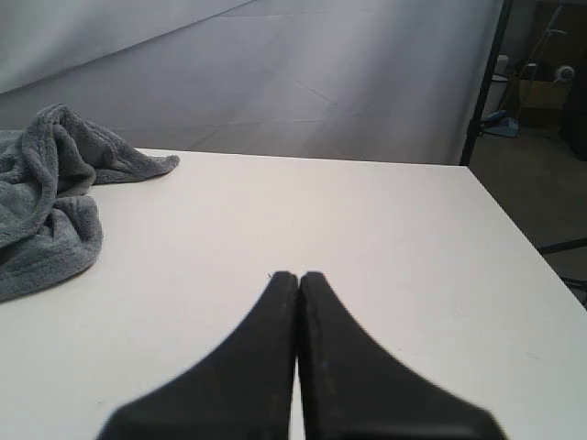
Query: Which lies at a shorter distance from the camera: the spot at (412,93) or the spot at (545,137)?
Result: The spot at (412,93) sits closer.
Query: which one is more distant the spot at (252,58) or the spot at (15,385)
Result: The spot at (252,58), it's more distant.
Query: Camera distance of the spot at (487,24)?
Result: The spot at (487,24) sits about 100.6 cm away.
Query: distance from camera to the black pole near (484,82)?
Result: It's about 104.5 cm away.
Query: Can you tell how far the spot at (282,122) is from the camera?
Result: It's 113.5 cm away.
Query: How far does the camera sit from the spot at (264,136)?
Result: It's roughly 115.5 cm from the lens.
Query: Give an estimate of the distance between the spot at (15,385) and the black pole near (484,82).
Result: Roughly 104.5 cm in a straight line.
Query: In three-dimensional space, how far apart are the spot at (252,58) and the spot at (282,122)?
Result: Estimated: 16.9 cm.
